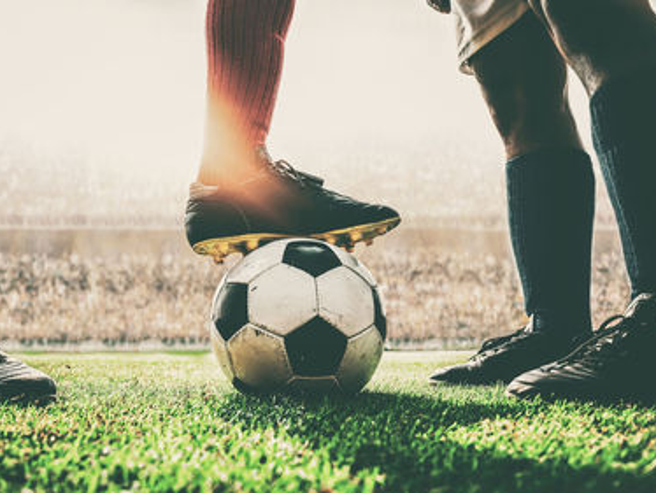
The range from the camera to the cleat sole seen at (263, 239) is 0.90 meters.
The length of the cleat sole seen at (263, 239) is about 0.30 meters.
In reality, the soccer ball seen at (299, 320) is 0.22 meters wide.
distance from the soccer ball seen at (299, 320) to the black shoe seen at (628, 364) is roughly 0.38 meters
